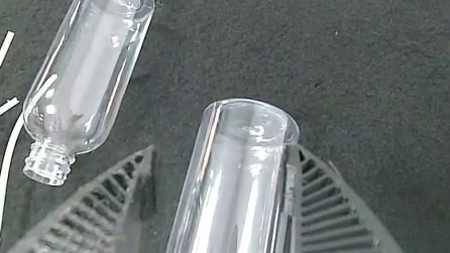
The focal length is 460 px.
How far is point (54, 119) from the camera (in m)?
0.199
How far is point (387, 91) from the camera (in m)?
0.211
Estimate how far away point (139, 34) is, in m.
0.231
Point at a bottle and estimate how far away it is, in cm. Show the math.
Location: (91, 59)
Endpoints: (46, 60), (123, 96)
Size in the image = √((123 − 46)² + (96 − 60)²) = 85 px
Actual size ≈ 4.0 cm
Depth = focal length × actual size / size in the image = 460 × 4.0 / 85 = 21.6 cm
